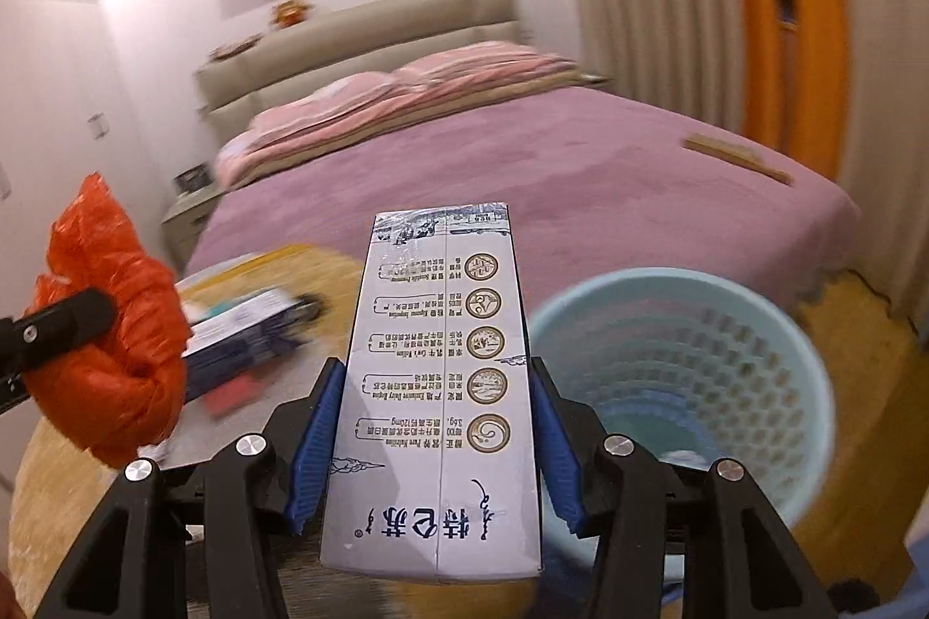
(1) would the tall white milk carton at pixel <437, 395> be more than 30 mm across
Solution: yep
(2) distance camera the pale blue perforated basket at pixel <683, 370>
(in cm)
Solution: 34.7 cm
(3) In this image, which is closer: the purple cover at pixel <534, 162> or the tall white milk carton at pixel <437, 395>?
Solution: the tall white milk carton
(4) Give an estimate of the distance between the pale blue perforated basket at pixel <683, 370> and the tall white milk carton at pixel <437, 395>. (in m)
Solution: 0.356 m
